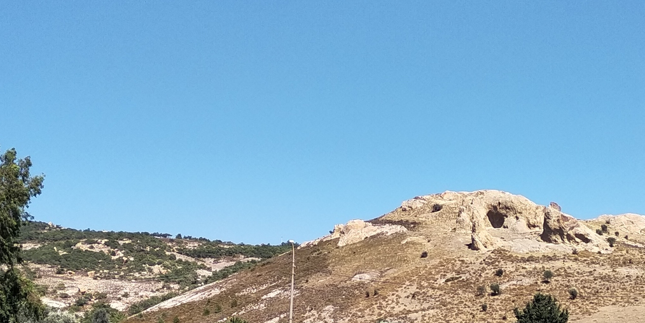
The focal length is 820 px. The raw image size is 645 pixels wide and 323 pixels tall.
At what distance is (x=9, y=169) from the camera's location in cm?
4272

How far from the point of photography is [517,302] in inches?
2569

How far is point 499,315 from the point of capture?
62.5 meters

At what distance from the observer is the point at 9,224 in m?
41.9

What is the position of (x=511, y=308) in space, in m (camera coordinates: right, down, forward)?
(14.98, 11.68, 63.54)

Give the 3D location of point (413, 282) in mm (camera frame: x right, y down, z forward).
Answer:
(8748, 11570, 77072)

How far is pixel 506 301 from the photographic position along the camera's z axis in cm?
6592

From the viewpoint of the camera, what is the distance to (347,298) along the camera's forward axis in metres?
75.5

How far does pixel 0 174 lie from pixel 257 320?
35.3 metres

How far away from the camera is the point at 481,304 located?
6633cm

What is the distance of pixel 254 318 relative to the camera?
74.0 metres

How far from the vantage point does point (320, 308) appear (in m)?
74.0

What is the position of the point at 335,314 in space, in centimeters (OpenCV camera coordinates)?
(119, 1346, 7130)
